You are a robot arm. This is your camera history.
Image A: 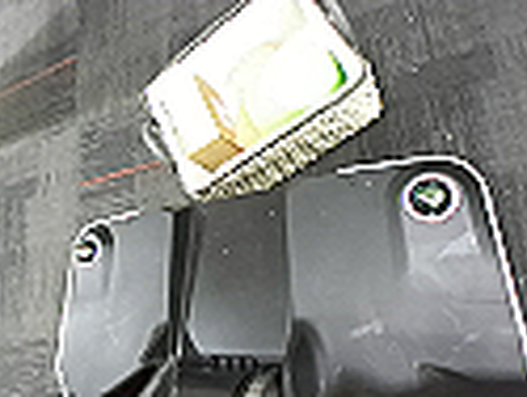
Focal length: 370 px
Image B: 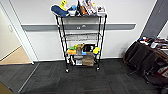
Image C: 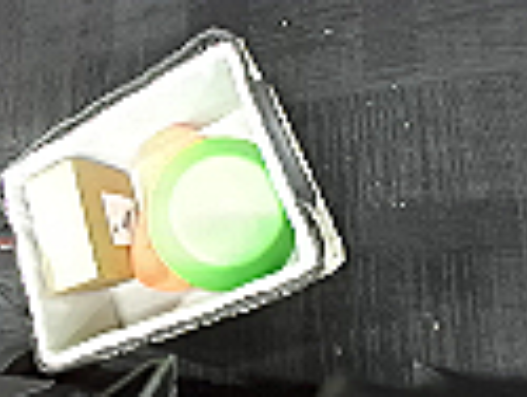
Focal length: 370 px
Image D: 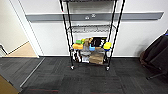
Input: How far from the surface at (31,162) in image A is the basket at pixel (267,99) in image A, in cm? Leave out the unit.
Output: 91.8
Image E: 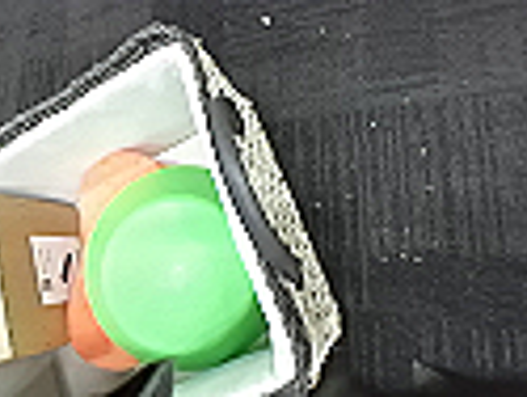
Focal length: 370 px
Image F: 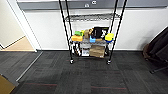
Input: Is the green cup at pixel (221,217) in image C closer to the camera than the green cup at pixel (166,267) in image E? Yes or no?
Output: No.
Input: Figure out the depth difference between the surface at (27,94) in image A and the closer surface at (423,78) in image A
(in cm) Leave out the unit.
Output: 51.2
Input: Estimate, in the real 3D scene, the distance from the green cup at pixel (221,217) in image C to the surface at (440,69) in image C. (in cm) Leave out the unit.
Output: 34.4
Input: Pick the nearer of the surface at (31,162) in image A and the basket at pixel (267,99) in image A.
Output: basket at pixel (267,99) in image A
